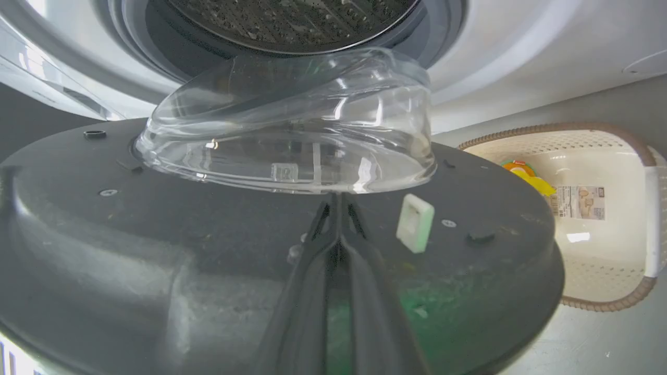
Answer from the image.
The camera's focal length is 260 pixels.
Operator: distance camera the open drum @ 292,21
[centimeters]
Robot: Approximately 41.3 cm
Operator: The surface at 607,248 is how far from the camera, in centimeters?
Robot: Approximately 38.6 cm
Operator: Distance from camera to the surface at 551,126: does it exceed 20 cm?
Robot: Yep
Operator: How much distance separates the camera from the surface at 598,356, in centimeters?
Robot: Approximately 39.7 cm
